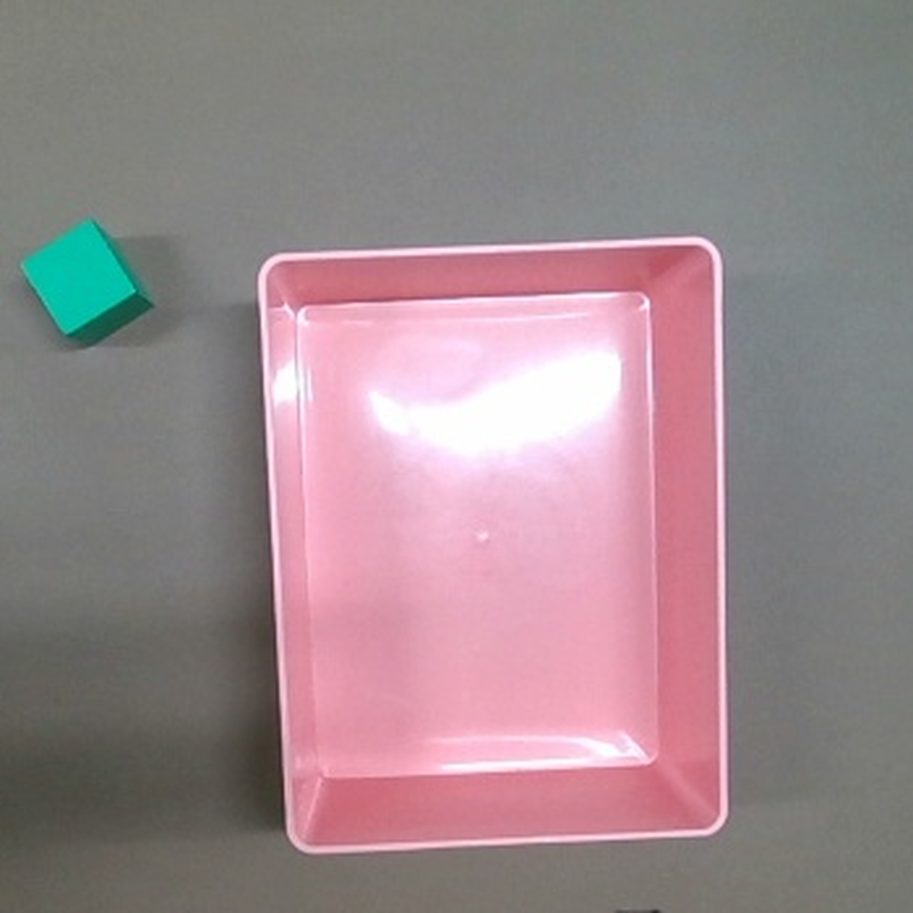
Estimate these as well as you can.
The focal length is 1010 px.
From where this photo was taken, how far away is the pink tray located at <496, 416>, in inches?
The pink tray located at <496, 416> sits about 25 inches away.
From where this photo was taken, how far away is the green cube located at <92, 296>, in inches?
The green cube located at <92, 296> sits about 22 inches away.
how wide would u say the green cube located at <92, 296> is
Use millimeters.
roughly 53 millimeters
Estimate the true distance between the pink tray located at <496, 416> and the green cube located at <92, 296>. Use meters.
I get 0.25 meters.
